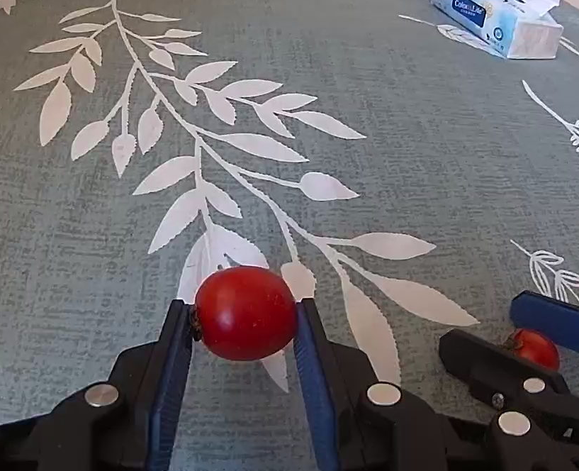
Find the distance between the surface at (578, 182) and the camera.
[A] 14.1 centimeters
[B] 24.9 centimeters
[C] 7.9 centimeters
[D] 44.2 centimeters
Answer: [B]
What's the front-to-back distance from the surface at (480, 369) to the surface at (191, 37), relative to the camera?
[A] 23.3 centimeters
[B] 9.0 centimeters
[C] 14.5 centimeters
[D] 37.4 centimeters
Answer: [C]
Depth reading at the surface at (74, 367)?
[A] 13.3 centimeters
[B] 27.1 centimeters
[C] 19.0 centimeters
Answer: [A]
